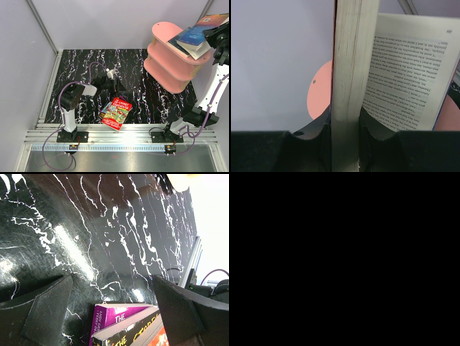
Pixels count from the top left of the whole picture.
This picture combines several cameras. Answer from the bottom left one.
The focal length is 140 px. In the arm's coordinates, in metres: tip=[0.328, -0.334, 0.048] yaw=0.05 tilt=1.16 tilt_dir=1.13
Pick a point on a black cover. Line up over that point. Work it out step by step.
Black cover: pixel (125, 337)
Going straight down, the gripper lands at: (90, 278)
Error right in the picture ≈ 0.022 m
Error up in the picture ≈ -0.066 m
Picture right, in the arm's axes = (cos(yaw), sin(yaw)) = (cos(0.05), sin(0.05)) = (0.999, 0.050)
Picture up, in the arm's axes = (-sin(yaw), cos(yaw)) = (-0.050, 0.999)
Move = error right × picture right + error up × picture up = 0.022 × (0.999, 0.050) + (-0.066) × (-0.050, 0.999) = (0.025, -0.065) m
New position = tip + move = (0.328, -0.334) + (0.025, -0.065) = (0.353, -0.399) m
Length of the move = √(0.025² + (-0.065)²) = 0.070 m
Lined up to begin with (within 0.02 m)? 0.070 ≥ 0.02, so no
